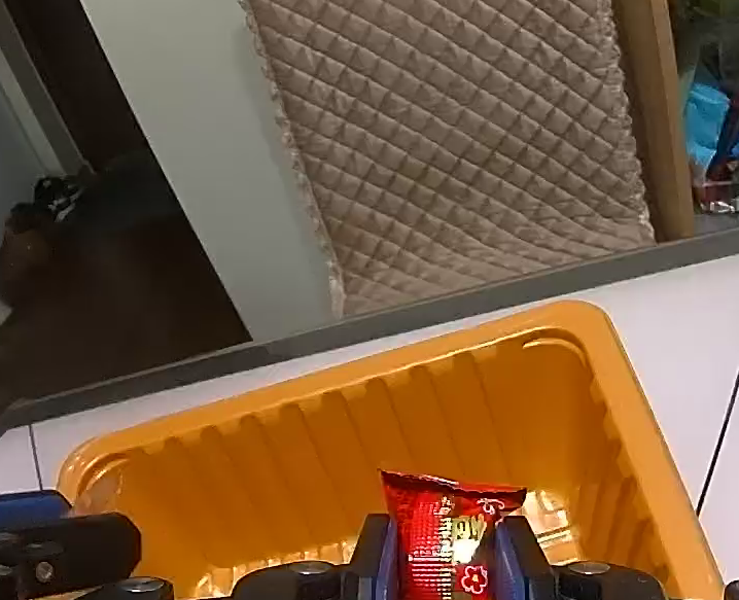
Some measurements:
Weighing the red foil snack packet seen at (453,570) against point (76,87) for camera distance, the nearer is the red foil snack packet seen at (453,570).
Looking at point (282,483) and point (307,185), the camera sits closer to point (282,483).
In the depth comparison of point (611,135) and point (79,219), the closer one is point (611,135).
Point (690,344) lies at roughly 32.1 cm from the camera.
Point (547,434) has a depth from the camera of 27.3 cm.
Going straight from point (690,344) to the red foil snack packet seen at (453,570) covers 22.7 cm.
